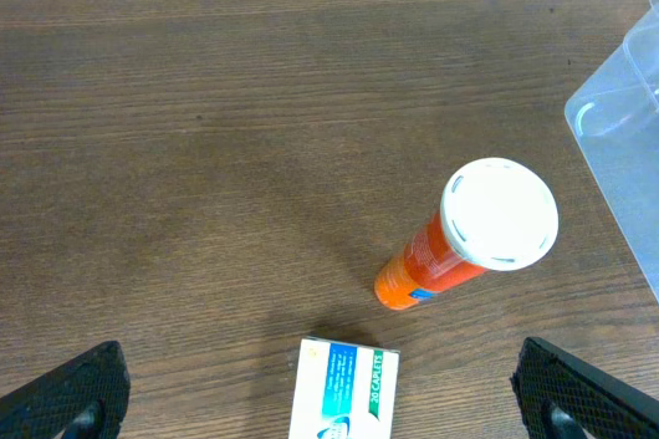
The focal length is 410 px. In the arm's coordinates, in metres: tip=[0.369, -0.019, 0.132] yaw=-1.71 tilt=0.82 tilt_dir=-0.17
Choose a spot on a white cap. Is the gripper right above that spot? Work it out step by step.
White cap: at (500, 218)
Spot straight below the gripper: (315, 367)
Offset right in the image ≈ 0.052 m
Offset up in the image ≈ 0.040 m
Image right, in the arm's axes = (cos(yaw), sin(yaw)) = (cos(-1.71), sin(-1.71)) = (-0.139, -0.990)
Image up, in the arm's axes = (-sin(yaw), cos(yaw)) = (0.990, -0.139)
Move = offset right * image right + offset up * image up = 0.052 * (-0.139, -0.990) + 0.040 * (0.990, -0.139) = (0.032, -0.057) m
Goal = tip + move = (0.369, -0.019) + (0.032, -0.057) = (0.401, -0.076) m
Length of the move = sqrt(0.032^2 + (-0.057)^2) = 0.065 m
Lined up (within 0.02 m)? 0.065 >= 0.02, so no
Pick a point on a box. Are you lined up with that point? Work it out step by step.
Box: at (345, 391)
Spot straight below the gripper: (315, 367)
Offset right in the image ≈ 0.016 m
Offset up in the image ≈ -0.011 m
Image right, in the arm's axes = (cos(yaw), sin(yaw)) = (cos(-1.71), sin(-1.71)) = (-0.139, -0.990)
Image up, in the arm's axes = (-sin(yaw), cos(yaw)) = (0.990, -0.139)
Move = offset right * image right + offset up * image up = 0.016 * (-0.139, -0.990) + (-0.011) * (0.990, -0.139) = (-0.013, -0.014) m
Goal = tip + move = (0.369, -0.019) + (-0.013, -0.014) = (0.356, -0.033) m
Length of the move = sqrt((-0.013)^2 + (-0.014)^2) = 0.019 m
Lined up (within 0.02 m)? 0.019 < 0.02, so yes
